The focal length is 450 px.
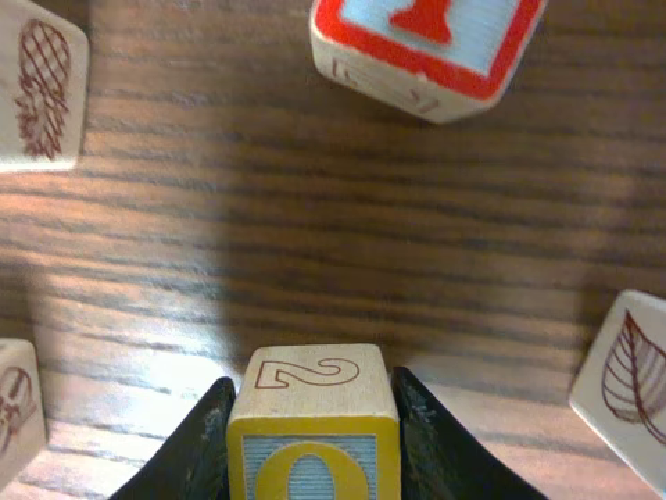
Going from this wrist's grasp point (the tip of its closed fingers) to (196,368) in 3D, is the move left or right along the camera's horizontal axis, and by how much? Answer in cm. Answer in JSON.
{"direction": "left", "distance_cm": 2.5}

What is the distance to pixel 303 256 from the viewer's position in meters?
0.10

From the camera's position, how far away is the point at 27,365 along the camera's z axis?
0.10 m

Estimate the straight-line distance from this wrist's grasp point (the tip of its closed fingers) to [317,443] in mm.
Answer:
22

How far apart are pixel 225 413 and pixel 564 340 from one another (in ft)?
0.25

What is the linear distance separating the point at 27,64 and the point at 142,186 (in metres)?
0.03

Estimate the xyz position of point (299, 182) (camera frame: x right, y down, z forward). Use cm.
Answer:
(-0.7, -1.5, 9.7)

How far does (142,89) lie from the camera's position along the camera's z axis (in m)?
0.09

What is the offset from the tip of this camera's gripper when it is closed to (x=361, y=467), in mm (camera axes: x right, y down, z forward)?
(12, 1, -20)

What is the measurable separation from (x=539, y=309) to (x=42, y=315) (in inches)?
4.50

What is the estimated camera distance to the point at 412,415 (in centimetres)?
7.5

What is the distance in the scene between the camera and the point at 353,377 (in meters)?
0.09

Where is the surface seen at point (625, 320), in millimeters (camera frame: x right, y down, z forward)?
(60, 15, 97)

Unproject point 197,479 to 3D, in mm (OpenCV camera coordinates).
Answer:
(-19, 32, 62)

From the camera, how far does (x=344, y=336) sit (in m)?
0.10

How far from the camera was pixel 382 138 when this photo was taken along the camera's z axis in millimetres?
96

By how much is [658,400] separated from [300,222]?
0.07m

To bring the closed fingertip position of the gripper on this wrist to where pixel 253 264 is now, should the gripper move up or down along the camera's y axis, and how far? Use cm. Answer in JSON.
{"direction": "up", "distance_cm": 3.1}

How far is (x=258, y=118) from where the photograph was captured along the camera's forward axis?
9.4 centimetres

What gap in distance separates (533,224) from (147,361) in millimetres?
93

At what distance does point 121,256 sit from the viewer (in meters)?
0.10
